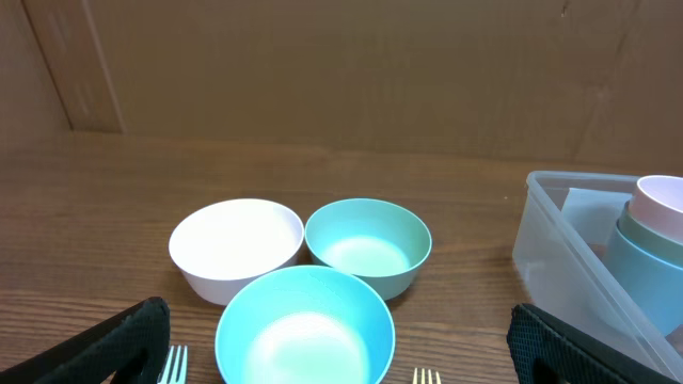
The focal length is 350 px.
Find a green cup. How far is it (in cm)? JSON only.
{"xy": [368, 238], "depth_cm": 38.6}
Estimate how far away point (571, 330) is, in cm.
7.6
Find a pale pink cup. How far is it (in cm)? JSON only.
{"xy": [655, 206], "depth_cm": 24.5}
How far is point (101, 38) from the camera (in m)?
0.56
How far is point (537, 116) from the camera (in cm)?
57.1
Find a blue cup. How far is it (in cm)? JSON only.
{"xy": [648, 276], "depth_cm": 25.8}
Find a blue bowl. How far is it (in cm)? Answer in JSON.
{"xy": [304, 332], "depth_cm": 27.8}
